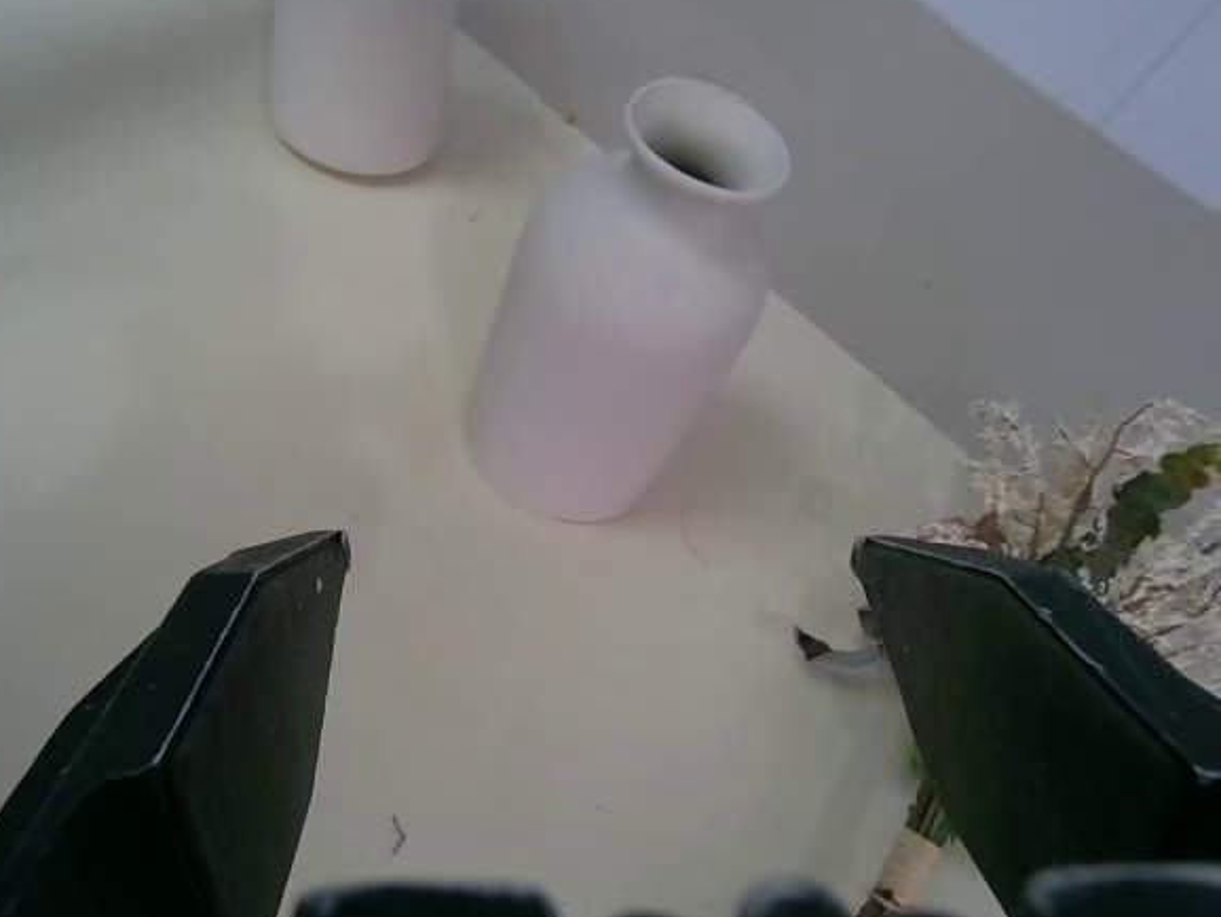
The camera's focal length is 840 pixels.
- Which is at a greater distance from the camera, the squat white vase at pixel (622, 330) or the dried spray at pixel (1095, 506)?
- the dried spray
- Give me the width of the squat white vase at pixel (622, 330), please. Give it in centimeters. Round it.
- 7 centimeters
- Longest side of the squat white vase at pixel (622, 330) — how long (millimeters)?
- 154 millimeters
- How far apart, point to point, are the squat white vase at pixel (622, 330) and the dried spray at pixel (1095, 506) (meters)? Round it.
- 0.19 meters
